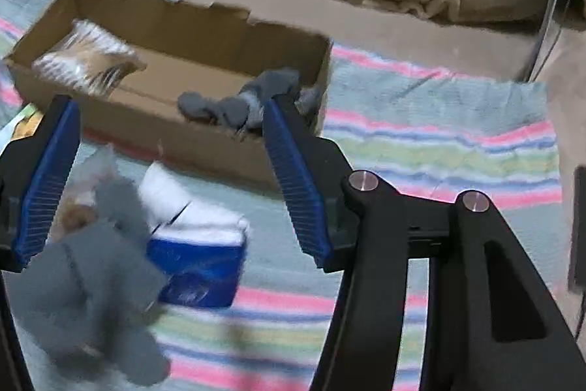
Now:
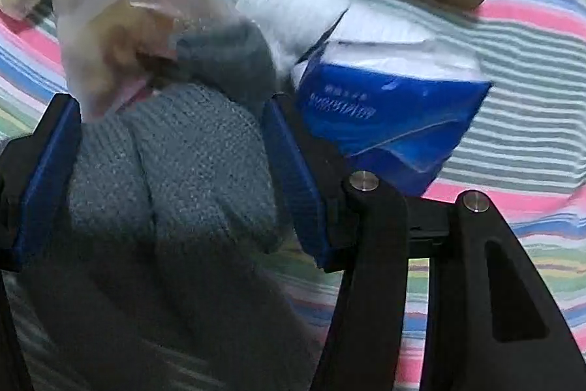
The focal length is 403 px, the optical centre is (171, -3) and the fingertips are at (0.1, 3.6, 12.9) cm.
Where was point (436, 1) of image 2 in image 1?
[261, 188]
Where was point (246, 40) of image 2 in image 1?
[135, 214]
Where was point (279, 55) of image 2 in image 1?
[151, 223]
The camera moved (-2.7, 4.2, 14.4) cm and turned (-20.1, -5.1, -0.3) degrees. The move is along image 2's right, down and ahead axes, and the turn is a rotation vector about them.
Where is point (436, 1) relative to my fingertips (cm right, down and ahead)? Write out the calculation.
Match in image 1: (261, 188)
Lens distortion: too large to triangulate
Depth by eye ≈ 16.0 cm
Right of the camera ≈ 12.5 cm
Down from the camera ≈ 0.2 cm
Offset = (right, down, depth) − fingertips = (12.5, 0.2, 16.0) − (0.1, 3.6, 12.9) = (12.4, -3.4, 3.1) cm
Would closing now pinch that exact spot? no
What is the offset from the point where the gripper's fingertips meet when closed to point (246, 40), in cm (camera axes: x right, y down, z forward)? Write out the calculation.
Match in image 1: (135, 214)
Lens distortion: too large to triangulate
Depth by eye ≈ 11.4 cm
Right of the camera = (x − centre x) × depth ÷ focal length = (246 − 171) × 11.4 ÷ 403 = 2.1 cm
Down from the camera = (y − centre y) × depth ÷ focal length = (40 − (-3)) × 11.4 ÷ 403 = 1.2 cm
Offset = (right, down, depth) − fingertips = (2.1, 1.2, 11.4) − (0.1, 3.6, 12.9) = (2.0, -2.4, -1.5) cm
Would closing now pinch that exact spot? no
